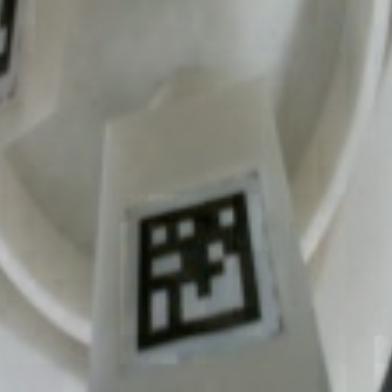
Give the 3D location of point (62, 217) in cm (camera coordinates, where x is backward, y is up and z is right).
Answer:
(-14.6, -0.3, -3.5)

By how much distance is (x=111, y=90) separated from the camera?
0.474 feet

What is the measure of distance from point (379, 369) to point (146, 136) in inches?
2.73

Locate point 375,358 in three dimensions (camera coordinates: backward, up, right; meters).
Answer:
(-0.135, -0.022, 0.043)

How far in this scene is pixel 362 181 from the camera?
128 mm

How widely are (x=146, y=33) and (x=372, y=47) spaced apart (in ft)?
0.181

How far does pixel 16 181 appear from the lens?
0.141 meters

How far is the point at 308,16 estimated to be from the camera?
13.9 centimetres

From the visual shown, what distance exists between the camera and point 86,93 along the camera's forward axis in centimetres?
14.4

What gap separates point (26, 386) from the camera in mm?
135

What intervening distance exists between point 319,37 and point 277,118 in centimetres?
1.6

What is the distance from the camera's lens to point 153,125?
0.340ft

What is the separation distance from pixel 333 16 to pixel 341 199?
0.025m

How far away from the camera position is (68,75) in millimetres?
144
